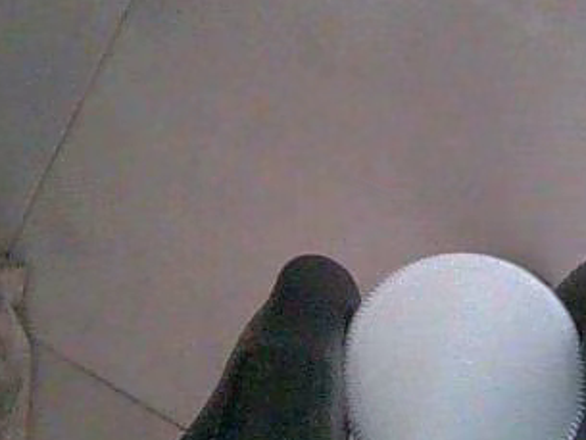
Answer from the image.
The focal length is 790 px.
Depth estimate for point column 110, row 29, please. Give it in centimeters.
The depth is 72.6 centimeters.

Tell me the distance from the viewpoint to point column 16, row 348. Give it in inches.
Point column 16, row 348 sits about 29.1 inches away.

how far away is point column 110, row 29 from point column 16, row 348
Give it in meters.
Best guess: 0.298 meters.

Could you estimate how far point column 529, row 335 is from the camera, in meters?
Roughly 0.081 meters from the viewpoint.

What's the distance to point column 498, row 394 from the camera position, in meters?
Roughly 0.080 meters.

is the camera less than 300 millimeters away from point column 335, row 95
no

